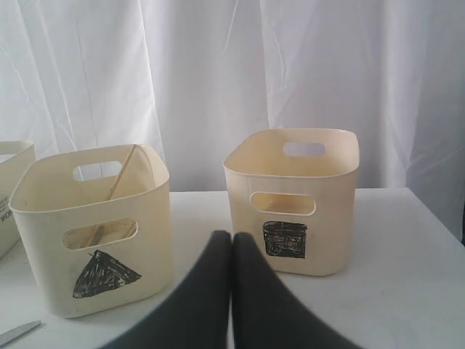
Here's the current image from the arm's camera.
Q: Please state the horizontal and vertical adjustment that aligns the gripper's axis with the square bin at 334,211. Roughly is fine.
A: 13 cm right, then 14 cm down.
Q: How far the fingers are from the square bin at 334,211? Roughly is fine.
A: 34 cm.
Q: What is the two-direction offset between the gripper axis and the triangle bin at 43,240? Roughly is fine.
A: 20 cm left, then 14 cm down.
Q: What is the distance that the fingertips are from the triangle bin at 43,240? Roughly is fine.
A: 34 cm.
